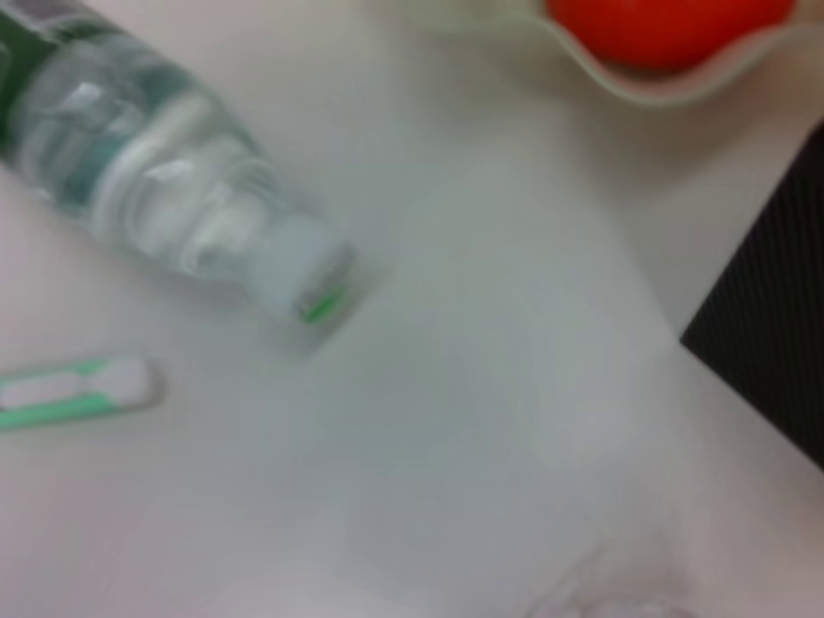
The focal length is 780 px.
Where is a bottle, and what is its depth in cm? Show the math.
Position in the image: (110, 129)
Edges: (108, 244), (208, 92)
Size in the image = sqrt((208 - 108)^2 + (244 - 92)^2) = 182 px
Real size: about 5.5 cm
Distance = focal length * real size / size in the image = 780 * 5.5 / 182 = 23.6 cm
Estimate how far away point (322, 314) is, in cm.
23.1
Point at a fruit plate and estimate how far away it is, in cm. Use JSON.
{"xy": [519, 22], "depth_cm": 28.7}
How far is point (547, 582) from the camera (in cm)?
22.1
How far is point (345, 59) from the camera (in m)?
0.29
